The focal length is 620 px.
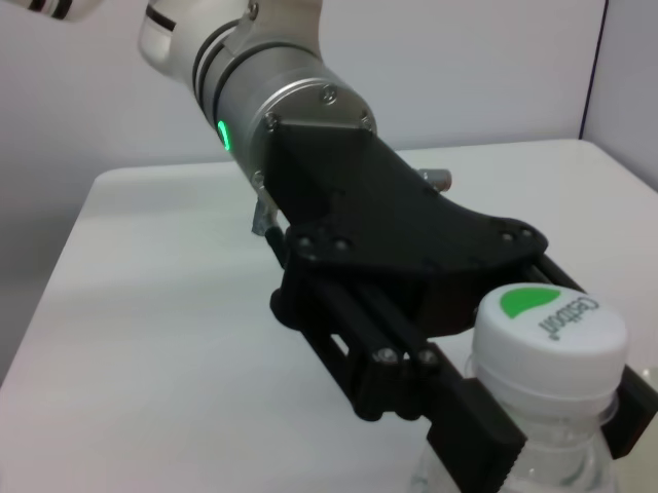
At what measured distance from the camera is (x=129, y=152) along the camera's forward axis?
0.719 metres

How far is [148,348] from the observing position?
0.459 meters

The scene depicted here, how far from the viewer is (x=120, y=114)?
2.272ft

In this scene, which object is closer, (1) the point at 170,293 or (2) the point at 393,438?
(2) the point at 393,438

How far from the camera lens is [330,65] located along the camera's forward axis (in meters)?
0.702

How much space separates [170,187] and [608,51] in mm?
524

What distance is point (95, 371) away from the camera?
0.439 metres

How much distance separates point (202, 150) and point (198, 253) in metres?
0.204

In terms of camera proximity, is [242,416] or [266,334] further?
[266,334]

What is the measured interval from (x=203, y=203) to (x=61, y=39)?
216 millimetres

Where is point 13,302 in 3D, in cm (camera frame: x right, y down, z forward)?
(-41.3, 7.0, 80.7)

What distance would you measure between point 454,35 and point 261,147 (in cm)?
51.7

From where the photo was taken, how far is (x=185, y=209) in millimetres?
643

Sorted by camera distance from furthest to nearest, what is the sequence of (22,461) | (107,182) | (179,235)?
1. (107,182)
2. (179,235)
3. (22,461)

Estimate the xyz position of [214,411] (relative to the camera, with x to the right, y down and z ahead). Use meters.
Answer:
(-0.079, 0.106, 0.405)

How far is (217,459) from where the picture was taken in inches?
14.67

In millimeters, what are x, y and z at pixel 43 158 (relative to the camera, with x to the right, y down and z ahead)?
(-327, -100, 705)

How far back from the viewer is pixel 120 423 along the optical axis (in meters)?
0.397

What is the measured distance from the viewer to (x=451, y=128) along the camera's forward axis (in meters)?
0.772

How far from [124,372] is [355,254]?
1.005ft

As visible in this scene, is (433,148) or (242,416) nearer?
(242,416)

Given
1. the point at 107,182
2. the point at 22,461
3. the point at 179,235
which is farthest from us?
the point at 107,182
